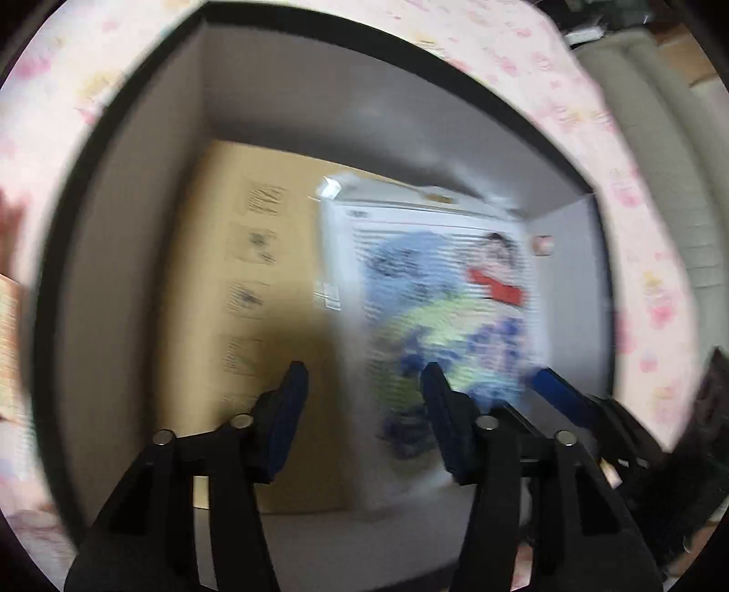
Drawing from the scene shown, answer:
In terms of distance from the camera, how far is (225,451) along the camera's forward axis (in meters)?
0.063

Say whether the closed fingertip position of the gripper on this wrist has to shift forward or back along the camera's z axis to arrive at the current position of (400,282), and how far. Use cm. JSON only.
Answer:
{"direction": "forward", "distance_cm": 5.3}

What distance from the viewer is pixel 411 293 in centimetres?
18.5

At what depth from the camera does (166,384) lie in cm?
13.3

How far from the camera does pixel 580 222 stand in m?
0.229

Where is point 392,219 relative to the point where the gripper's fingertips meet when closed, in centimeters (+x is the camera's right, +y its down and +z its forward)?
(2.1, -8.8, 5.5)

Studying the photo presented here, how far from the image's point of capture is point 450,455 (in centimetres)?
7.5

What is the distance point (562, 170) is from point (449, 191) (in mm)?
102

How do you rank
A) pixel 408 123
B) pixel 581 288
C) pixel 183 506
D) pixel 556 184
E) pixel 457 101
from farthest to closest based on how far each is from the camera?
pixel 581 288
pixel 556 184
pixel 408 123
pixel 457 101
pixel 183 506

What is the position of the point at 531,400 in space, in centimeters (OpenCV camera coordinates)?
(16.3, 10.0, 22.0)

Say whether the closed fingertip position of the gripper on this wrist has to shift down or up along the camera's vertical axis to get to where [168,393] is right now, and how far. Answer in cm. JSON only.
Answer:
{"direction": "down", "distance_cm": 2.3}

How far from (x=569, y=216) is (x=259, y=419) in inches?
12.31

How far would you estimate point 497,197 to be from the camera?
0.712 feet

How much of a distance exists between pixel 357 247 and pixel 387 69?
0.111 metres

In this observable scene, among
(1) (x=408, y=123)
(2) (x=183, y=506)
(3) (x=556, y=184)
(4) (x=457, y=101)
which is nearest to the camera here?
(2) (x=183, y=506)

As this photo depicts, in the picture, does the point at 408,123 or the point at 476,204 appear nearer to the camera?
the point at 408,123

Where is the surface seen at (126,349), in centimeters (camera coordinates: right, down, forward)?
(-14.1, 3.1, 12.1)

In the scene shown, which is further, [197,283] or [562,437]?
[197,283]

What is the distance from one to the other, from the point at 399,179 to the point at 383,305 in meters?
0.101

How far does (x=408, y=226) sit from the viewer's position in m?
0.189

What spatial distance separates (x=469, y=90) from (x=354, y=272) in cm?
13.4

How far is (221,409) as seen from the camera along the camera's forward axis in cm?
14.0

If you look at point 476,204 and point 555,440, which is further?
point 476,204

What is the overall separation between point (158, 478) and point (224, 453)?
2.3 cm

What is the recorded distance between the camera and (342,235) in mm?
173

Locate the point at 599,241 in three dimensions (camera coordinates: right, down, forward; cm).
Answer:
(24.7, -5.9, 20.9)

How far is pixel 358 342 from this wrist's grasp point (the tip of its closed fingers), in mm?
44
